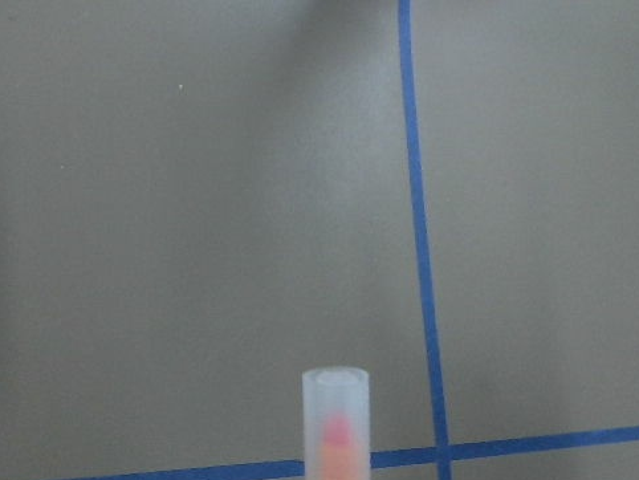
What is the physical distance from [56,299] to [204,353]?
9.5 centimetres

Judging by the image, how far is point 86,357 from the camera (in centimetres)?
36.3

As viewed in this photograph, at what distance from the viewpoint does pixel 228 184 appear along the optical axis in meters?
0.409

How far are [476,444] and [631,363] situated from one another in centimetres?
14.7

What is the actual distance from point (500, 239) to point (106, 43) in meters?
0.313

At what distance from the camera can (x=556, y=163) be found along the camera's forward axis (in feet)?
1.622

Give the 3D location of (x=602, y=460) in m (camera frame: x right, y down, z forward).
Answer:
(0.203, 0.158, 0.457)

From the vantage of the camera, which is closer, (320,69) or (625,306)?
(320,69)

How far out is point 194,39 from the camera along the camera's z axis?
1.378 feet

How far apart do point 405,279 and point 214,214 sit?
141 millimetres

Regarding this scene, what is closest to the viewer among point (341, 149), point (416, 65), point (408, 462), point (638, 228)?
point (408, 462)

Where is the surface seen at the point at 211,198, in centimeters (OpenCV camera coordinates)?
(-7.2, -2.8, 40.4)

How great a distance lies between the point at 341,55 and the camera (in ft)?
1.487

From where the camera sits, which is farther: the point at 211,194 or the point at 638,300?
the point at 638,300

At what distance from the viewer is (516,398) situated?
17.51 inches

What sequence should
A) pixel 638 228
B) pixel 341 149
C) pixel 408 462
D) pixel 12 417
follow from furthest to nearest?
pixel 638 228, pixel 341 149, pixel 408 462, pixel 12 417

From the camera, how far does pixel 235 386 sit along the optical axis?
387 millimetres

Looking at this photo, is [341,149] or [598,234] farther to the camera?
[598,234]

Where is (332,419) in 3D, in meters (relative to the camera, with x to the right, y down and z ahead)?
(0.003, 0.044, 0.154)

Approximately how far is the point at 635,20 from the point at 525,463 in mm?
392

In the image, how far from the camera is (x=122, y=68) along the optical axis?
1.315 feet

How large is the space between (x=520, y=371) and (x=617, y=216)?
157 mm

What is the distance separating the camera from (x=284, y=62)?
438mm
